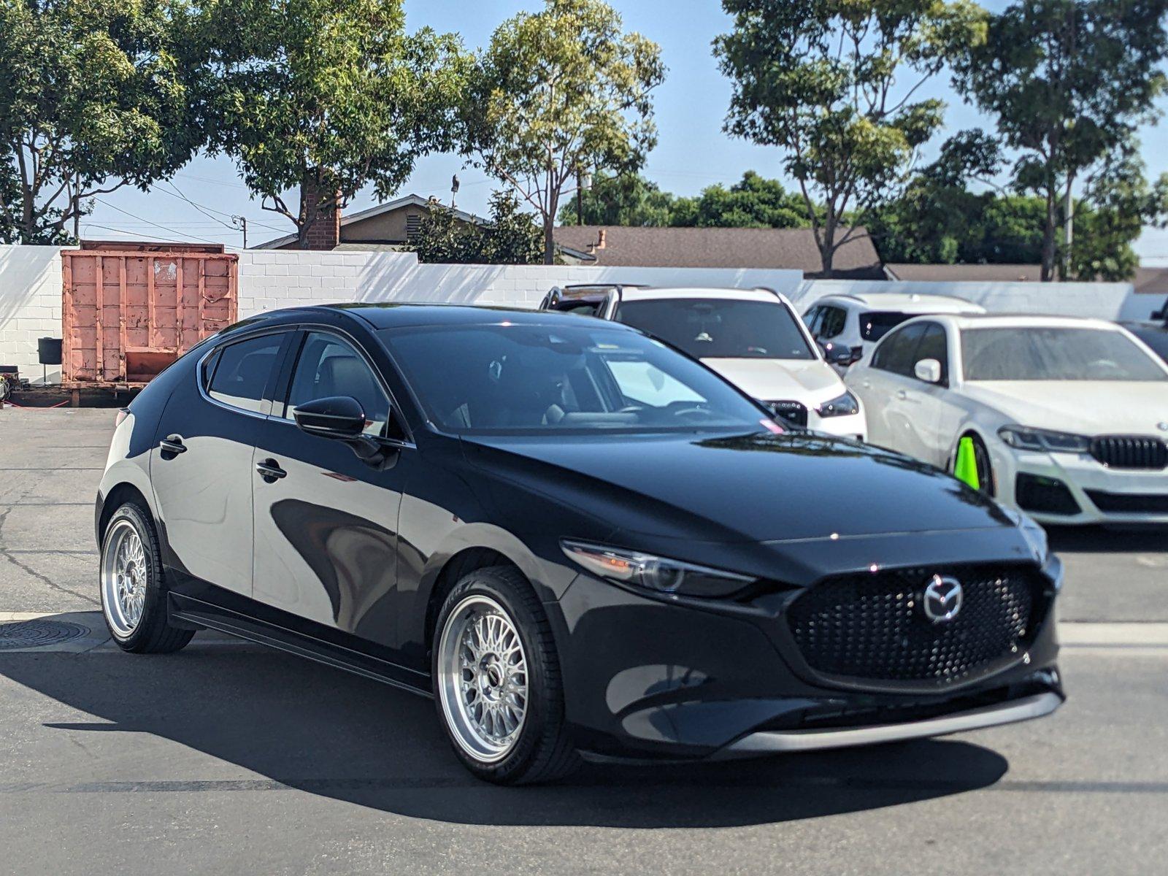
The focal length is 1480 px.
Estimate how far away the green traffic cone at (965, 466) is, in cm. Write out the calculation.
Endpoints: (967, 436), (973, 489)
Physical size ~ 36.9 cm
Apparent size = sqrt((973 - 967)**2 + (489 - 436)**2) = 53 px
Distance = focal length * physical size / apparent size = 1480 * 36.9 / 53 = 1030.4 cm
